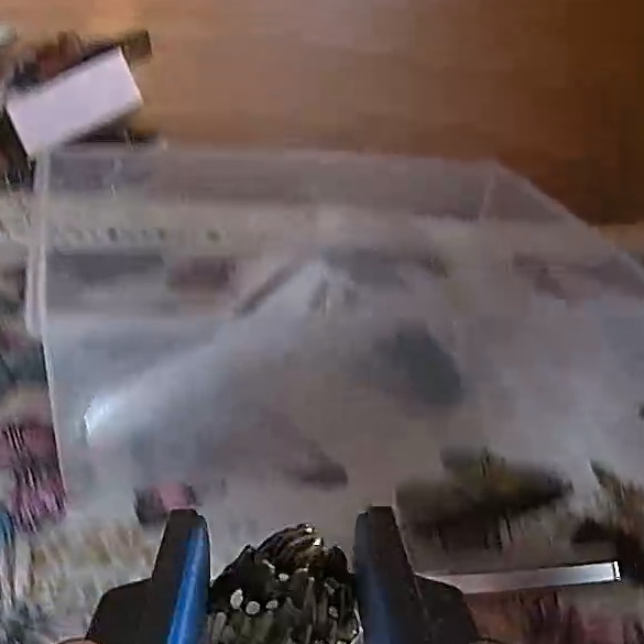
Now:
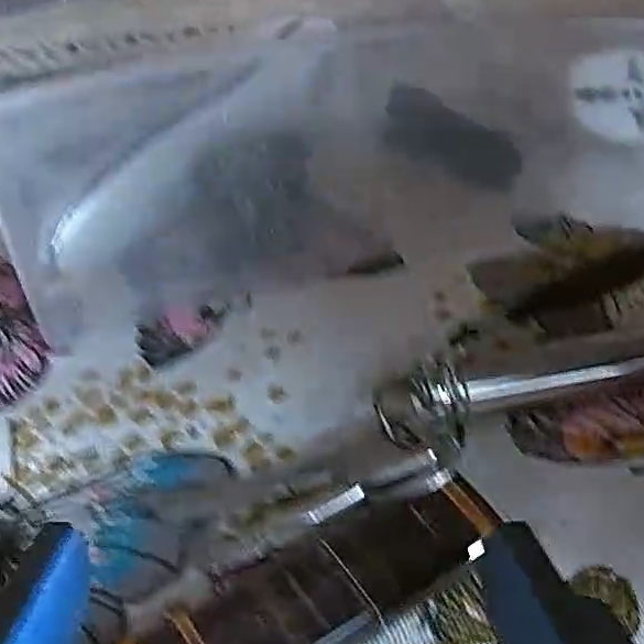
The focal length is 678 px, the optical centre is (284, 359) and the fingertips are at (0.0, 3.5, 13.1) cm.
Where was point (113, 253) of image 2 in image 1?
[129, 437]
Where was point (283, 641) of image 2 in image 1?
out of view
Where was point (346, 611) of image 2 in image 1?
out of view
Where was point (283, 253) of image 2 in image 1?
[255, 456]
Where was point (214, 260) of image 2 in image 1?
[201, 454]
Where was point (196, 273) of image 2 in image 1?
[186, 463]
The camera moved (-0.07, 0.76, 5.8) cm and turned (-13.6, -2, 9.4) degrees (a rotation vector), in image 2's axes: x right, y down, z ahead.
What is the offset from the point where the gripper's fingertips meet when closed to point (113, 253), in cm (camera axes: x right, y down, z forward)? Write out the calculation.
Match in image 1: (129, 437)
Lens distortion: too large to triangulate
Estimated depth ≈ 15.9 cm
Right of the camera = (x − centre x) × depth / focal length = (113 − 284) × 15.9 / 678 = -4.0 cm
Down from the camera = (y − centre y) × depth / focal length = (253 − 359) × 15.9 / 678 = -2.5 cm
From the fingertips = (right, down, depth) − fingertips = (-4.0, -2.5, 15.9) − (0.0, 3.5, 13.1) = (-4.0, -6.0, 2.8) cm
If I closed now, would that point be between the fingertips? no
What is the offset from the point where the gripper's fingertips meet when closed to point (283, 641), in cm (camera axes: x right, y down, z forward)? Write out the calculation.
Match in image 1: out of view, so can't triangulate
Estimated depth ≈ 11.2 cm
Right of the camera ≈ 0.0 cm
Down from the camera ≈ 5.0 cm
From the fingertips = (right, down, depth) − fingertips = (0.0, 5.0, 11.2) − (0.0, 3.5, 13.1) = (0.0, 1.5, -1.9) cm
If I closed now, would that point be between the fingertips? yes
